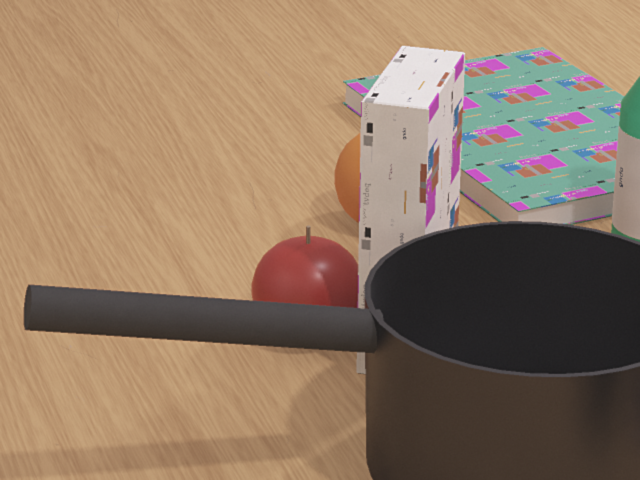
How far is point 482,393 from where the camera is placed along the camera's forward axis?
3.237 feet

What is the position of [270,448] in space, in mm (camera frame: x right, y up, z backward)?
(-26, -108, -1100)

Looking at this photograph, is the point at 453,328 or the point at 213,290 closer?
the point at 453,328

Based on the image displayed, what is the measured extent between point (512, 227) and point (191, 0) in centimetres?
67.0

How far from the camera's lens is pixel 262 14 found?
1.706 metres

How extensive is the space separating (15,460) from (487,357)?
261mm

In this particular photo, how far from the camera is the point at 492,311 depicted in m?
1.146

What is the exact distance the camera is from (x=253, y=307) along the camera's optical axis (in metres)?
1.014

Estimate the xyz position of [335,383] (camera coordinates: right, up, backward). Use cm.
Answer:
(0.8, -7.8, -116.2)

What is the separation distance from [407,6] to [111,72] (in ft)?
0.899

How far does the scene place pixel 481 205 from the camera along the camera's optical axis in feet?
4.504

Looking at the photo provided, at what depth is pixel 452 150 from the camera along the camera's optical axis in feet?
3.835

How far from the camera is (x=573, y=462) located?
0.998 meters

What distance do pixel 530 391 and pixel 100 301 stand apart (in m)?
0.204

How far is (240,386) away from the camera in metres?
1.158

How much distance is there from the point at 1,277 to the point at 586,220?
1.217 feet

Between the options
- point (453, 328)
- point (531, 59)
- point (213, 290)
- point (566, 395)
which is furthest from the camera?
point (531, 59)

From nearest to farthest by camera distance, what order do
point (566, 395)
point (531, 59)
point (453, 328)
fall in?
point (566, 395) → point (453, 328) → point (531, 59)

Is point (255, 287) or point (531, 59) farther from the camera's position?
point (531, 59)

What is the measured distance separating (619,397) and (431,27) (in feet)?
2.415

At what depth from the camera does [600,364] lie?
3.755 ft

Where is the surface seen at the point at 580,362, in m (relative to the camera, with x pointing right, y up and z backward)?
(0.141, -0.066, -1.151)
